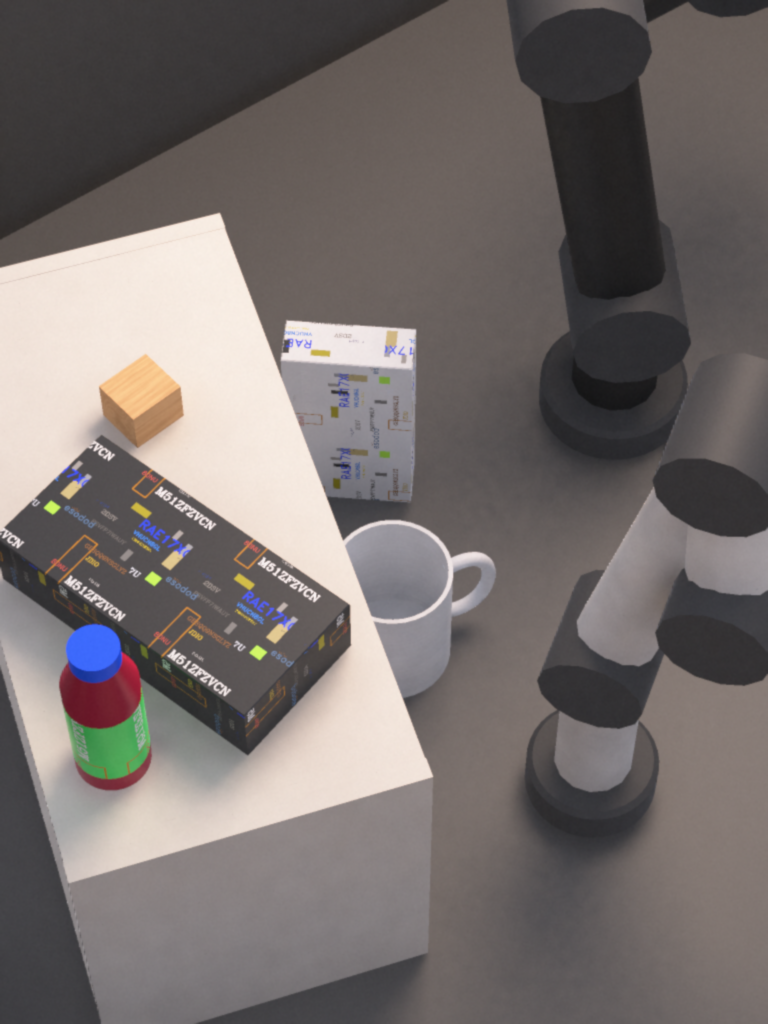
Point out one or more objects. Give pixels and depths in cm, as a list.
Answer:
- box (176, 592): 156.2 cm
- mug (409, 587): 189.0 cm

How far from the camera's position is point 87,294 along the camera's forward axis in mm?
1748

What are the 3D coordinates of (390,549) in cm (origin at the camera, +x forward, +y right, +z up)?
(185.2, 0.5, -2.7)

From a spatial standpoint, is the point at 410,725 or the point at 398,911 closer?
the point at 410,725

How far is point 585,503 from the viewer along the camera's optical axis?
195.8cm

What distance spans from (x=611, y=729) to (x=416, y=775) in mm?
211

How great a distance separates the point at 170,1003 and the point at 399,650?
292mm

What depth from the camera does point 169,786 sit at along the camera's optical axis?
60.82 inches

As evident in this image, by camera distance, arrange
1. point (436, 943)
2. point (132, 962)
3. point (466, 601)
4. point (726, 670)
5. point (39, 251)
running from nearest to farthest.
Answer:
1. point (726, 670)
2. point (132, 962)
3. point (436, 943)
4. point (466, 601)
5. point (39, 251)

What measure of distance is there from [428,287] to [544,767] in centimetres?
45.4

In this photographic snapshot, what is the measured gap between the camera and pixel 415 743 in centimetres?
156.0

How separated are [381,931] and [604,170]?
0.521 meters

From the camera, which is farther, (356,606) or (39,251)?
(39,251)

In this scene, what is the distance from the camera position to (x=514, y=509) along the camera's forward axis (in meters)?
1.955

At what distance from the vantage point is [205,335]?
1729mm

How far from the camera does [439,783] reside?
1.828 metres

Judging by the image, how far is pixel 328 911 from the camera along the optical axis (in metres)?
1.654

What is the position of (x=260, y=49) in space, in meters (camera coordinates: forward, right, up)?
(2.167, -0.102, 0.383)
